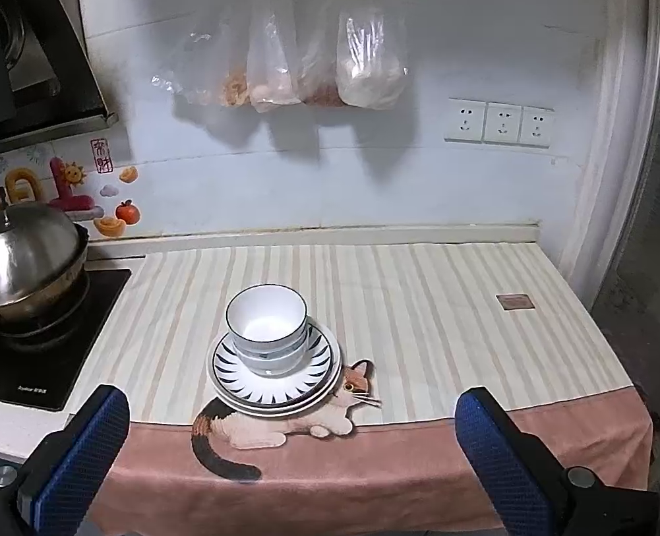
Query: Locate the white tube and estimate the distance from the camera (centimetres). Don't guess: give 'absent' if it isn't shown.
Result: absent
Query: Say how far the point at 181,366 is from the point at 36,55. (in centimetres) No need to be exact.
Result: 62 cm.
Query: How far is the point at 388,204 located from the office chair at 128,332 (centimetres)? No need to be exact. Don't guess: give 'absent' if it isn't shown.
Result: absent
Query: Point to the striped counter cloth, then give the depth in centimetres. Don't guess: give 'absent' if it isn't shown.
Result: 425,300, 75 cm
